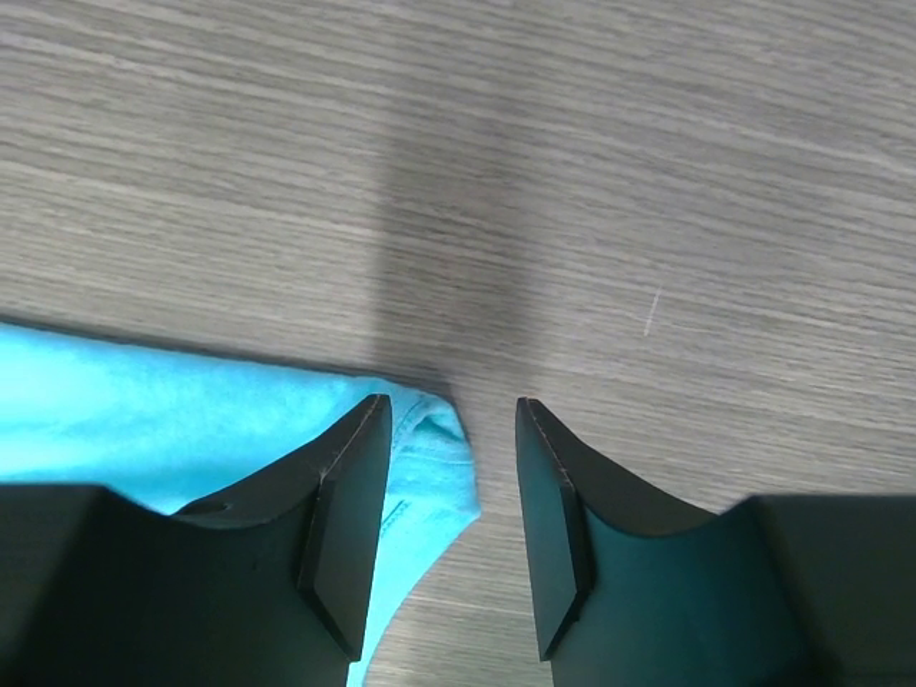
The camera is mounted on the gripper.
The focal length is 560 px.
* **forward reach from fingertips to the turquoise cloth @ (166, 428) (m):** 0.006
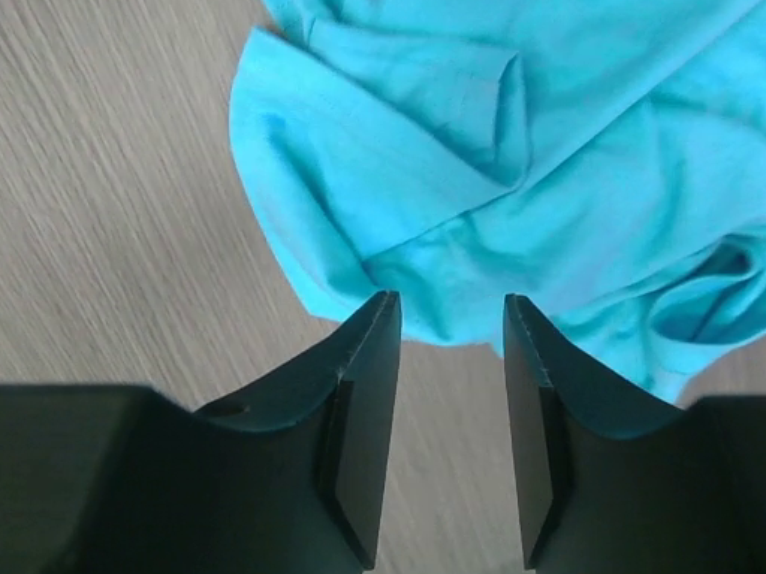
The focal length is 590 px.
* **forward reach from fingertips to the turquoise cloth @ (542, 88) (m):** 0.102
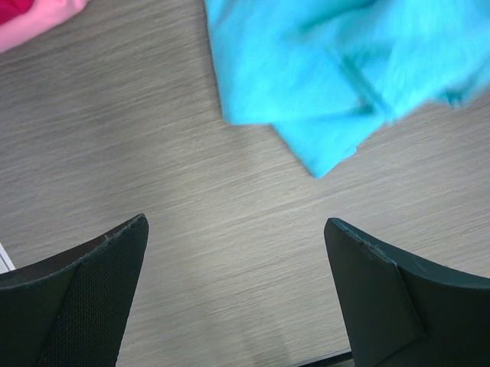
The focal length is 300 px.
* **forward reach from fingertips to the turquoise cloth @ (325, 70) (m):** 0.190
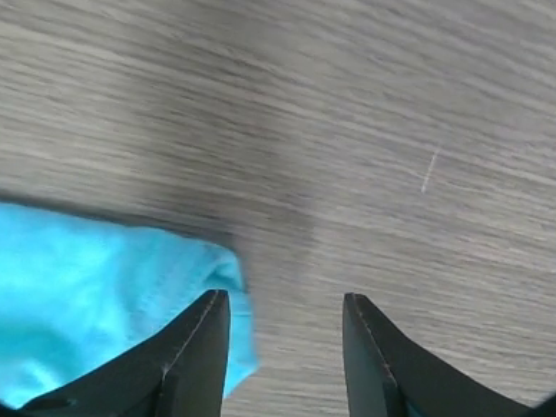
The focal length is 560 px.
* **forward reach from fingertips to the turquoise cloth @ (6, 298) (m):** 0.008
